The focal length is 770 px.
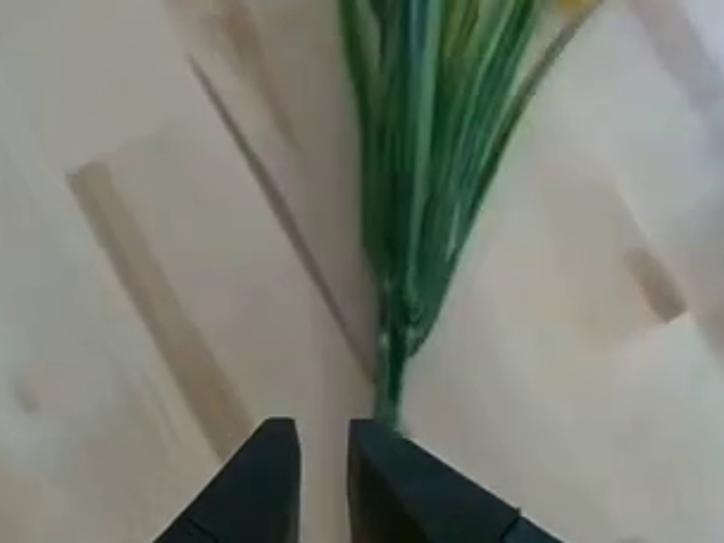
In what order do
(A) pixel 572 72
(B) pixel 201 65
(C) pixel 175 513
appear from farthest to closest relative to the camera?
(A) pixel 572 72, (B) pixel 201 65, (C) pixel 175 513

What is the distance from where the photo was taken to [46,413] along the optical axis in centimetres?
18.1

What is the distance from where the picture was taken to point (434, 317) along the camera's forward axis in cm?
20.7

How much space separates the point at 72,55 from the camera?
200 millimetres

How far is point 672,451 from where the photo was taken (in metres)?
0.216

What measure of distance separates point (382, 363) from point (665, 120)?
0.109m

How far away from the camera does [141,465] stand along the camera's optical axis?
184mm

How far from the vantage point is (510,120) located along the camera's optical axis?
0.732ft

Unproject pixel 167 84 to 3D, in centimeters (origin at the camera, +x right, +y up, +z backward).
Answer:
(-5.2, 4.9, -20.4)

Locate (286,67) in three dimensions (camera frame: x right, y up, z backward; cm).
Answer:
(-2.1, 5.5, -21.2)

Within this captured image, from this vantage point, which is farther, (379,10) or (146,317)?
(379,10)

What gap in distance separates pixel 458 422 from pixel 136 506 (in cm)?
8.5

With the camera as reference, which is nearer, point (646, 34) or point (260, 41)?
point (260, 41)

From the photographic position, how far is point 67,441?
0.593 feet

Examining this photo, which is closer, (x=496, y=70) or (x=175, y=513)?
(x=175, y=513)

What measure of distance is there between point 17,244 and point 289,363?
75mm

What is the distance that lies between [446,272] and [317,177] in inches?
1.66

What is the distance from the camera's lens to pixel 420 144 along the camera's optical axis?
208mm

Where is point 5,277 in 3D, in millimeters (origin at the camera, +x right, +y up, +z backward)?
(-90, -1, -185)

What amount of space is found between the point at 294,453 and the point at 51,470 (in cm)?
11.4

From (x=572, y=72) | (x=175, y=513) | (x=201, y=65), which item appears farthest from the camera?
(x=572, y=72)

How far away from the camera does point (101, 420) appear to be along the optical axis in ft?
0.603

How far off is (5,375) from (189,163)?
7.1 cm
